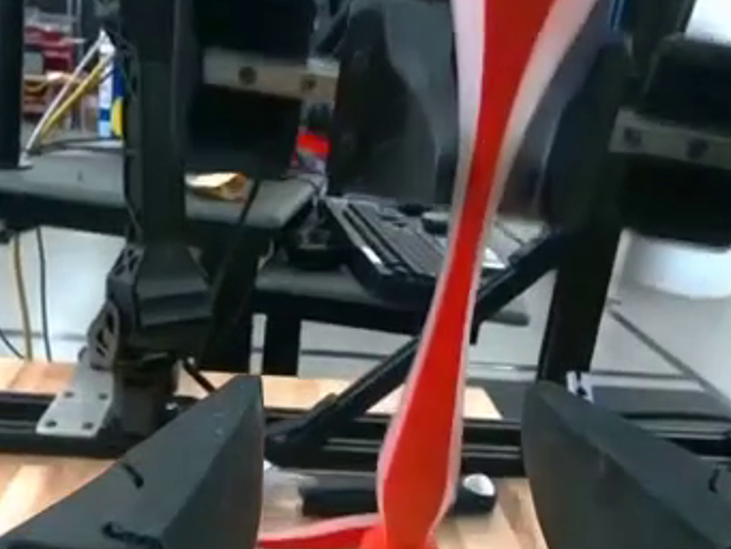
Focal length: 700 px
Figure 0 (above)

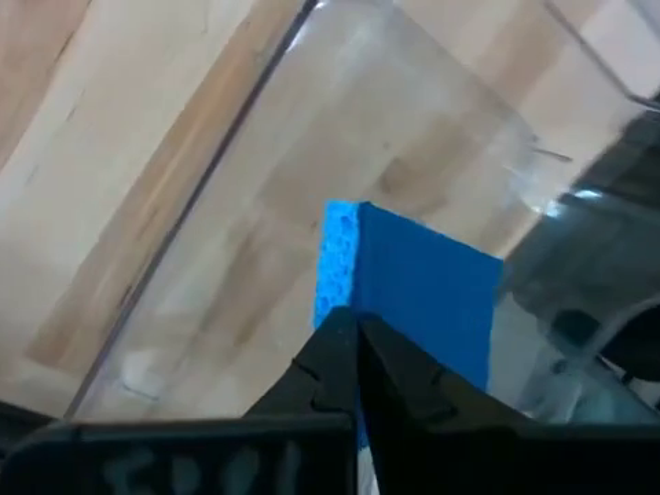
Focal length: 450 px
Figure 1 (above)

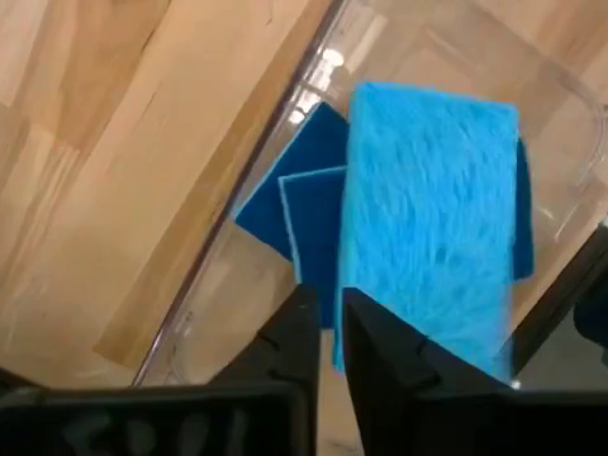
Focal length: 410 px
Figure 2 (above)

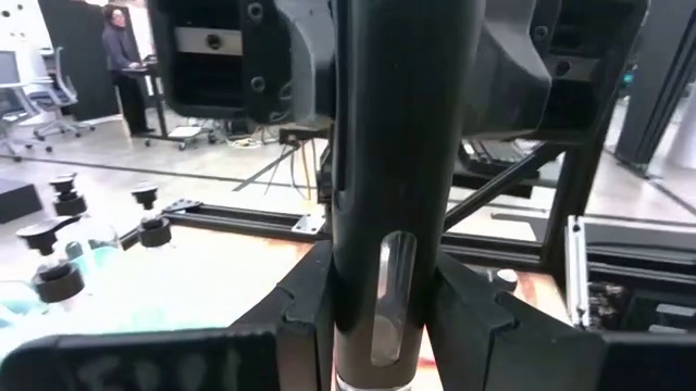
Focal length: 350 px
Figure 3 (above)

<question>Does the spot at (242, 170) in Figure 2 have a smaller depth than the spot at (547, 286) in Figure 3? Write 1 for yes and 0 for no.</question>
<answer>1</answer>
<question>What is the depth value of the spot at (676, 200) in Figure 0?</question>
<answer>Approximately 228 mm</answer>
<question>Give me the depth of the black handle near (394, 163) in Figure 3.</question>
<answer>Approximately 72 mm</answer>
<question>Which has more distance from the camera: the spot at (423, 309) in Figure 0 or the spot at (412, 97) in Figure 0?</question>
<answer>The spot at (423, 309) in Figure 0</answer>
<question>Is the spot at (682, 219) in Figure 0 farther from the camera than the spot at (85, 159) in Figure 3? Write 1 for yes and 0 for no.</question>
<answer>0</answer>
